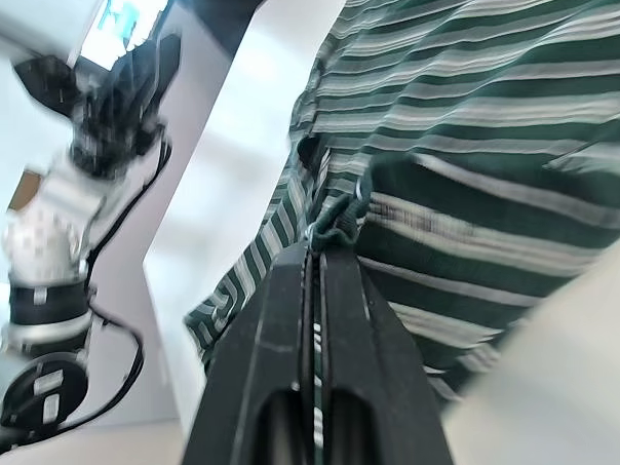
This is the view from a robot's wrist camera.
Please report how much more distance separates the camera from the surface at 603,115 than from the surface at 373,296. 58 millimeters.
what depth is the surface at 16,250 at 273 millimeters.
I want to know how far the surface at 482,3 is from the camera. 196 millimeters.
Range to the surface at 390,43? 255 millimeters.
